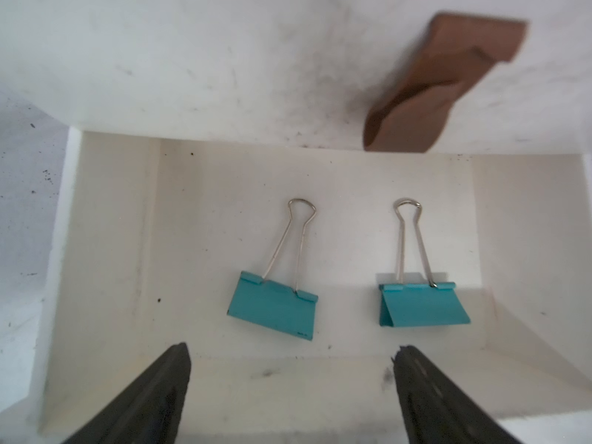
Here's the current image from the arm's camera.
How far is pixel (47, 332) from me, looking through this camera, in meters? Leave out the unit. 0.089
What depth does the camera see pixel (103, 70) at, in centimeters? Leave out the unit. 6.6
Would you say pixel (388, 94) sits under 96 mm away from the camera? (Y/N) Y
